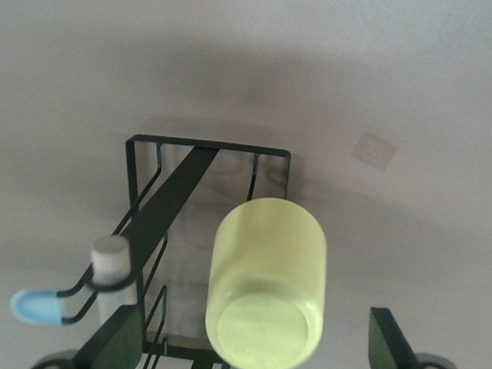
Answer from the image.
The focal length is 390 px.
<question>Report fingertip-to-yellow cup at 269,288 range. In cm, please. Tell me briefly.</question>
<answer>approx 2 cm</answer>
